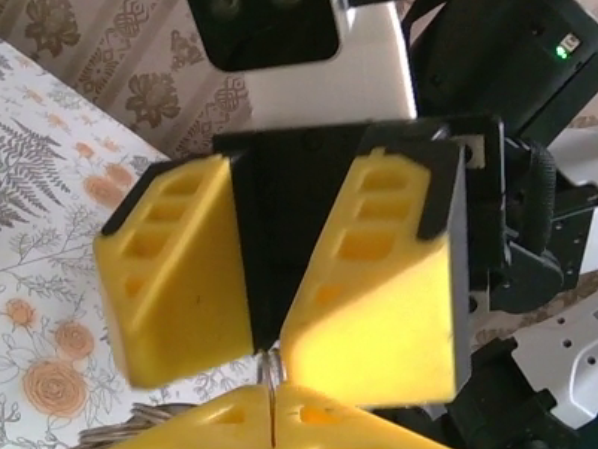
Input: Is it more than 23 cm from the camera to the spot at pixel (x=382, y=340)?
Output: no
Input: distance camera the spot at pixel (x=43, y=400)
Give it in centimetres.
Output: Estimated at 33 cm.
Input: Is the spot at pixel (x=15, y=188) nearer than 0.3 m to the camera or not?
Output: no
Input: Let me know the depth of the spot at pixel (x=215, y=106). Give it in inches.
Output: It's 27 in away.
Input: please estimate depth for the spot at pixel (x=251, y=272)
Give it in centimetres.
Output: 17 cm.
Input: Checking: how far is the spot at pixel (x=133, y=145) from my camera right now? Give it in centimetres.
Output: Roughly 61 cm.
